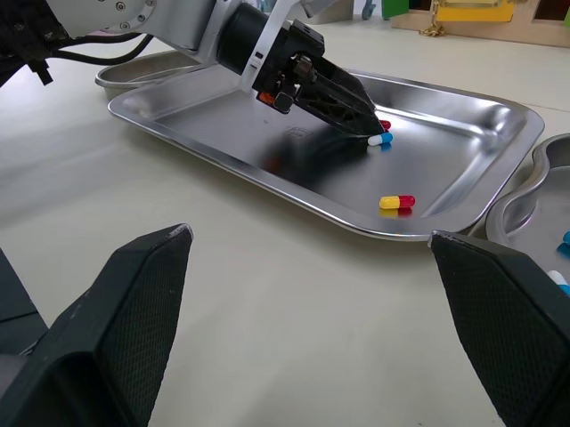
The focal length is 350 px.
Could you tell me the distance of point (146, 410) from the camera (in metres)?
0.069

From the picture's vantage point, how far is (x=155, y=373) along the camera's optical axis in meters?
0.073

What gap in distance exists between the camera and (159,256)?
0.076 meters

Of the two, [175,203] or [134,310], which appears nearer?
[134,310]

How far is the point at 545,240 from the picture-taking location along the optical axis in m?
0.174

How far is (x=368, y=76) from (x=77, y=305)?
0.338m

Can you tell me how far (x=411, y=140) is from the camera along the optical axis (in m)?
0.276

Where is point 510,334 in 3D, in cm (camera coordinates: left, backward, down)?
(-4.5, -6.7, 2.4)

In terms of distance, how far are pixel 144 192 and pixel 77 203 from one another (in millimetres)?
44

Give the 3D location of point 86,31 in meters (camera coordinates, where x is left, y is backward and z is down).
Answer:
(0.128, -0.224, -0.120)

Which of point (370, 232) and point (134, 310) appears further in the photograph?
point (370, 232)

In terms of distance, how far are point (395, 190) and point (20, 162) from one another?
0.292 m

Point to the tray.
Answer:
(445, 205)

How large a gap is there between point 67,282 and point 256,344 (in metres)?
0.103

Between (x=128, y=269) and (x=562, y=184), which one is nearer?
(x=128, y=269)

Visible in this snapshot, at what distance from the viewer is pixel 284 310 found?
151mm

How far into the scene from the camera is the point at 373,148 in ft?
0.882

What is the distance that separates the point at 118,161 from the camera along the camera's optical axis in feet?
0.890
